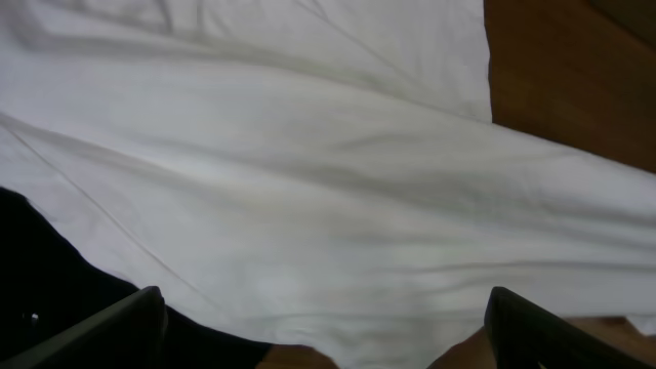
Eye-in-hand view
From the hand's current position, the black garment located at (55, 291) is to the left.
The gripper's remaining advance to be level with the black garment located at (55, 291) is 9 centimeters.
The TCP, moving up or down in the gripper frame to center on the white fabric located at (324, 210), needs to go 7 centimeters down.
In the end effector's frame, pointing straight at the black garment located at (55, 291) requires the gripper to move down.
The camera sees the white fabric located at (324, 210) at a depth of 27 centimeters.
